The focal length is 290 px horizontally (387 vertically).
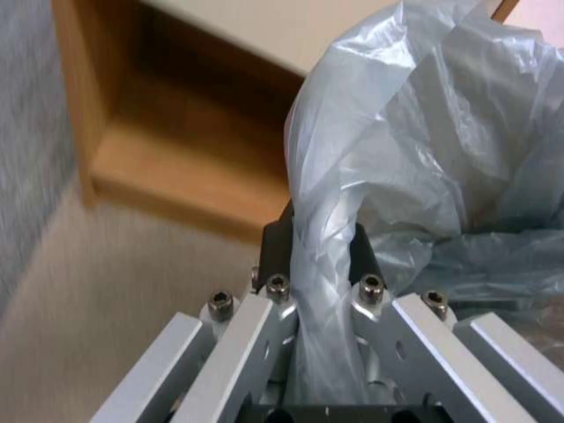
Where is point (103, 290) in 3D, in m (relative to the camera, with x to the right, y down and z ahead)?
(-0.242, 0.081, 0.384)

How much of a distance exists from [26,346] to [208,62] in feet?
1.50

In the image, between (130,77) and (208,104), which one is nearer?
(130,77)

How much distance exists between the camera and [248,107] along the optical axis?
0.58 metres

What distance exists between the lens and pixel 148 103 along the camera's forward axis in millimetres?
476

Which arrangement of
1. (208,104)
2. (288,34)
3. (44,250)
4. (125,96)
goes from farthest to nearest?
(208,104), (125,96), (44,250), (288,34)

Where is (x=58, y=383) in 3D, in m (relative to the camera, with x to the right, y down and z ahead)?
(-0.256, 0.149, 0.324)

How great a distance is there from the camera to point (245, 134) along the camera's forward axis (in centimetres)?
53.7

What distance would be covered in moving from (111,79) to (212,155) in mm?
162

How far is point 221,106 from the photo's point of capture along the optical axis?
546 millimetres

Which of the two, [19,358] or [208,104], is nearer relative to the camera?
[19,358]

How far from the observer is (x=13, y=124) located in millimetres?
446

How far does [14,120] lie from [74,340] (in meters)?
0.30

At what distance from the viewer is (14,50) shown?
50.8 centimetres

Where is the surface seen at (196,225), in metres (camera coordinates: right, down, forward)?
(-0.134, 0.017, 0.452)

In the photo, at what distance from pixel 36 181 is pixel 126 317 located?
214 mm

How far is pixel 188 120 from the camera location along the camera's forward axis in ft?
1.62

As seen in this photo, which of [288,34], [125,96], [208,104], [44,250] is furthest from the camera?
[208,104]

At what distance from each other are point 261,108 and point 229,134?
102 mm

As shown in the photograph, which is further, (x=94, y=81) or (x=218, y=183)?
(x=218, y=183)

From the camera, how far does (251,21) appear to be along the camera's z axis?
0.26 m

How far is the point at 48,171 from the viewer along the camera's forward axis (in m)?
0.43

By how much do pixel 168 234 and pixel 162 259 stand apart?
3.4cm
